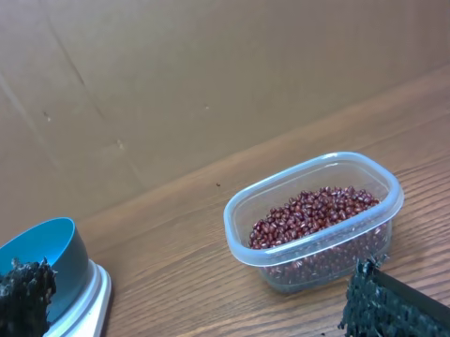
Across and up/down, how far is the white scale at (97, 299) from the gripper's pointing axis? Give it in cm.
13 centimetres left, 23 centimetres down.
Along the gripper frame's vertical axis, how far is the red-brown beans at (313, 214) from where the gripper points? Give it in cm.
10 centimetres down.
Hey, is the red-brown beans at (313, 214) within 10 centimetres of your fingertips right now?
No.
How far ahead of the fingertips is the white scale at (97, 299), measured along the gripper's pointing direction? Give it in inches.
8 inches.
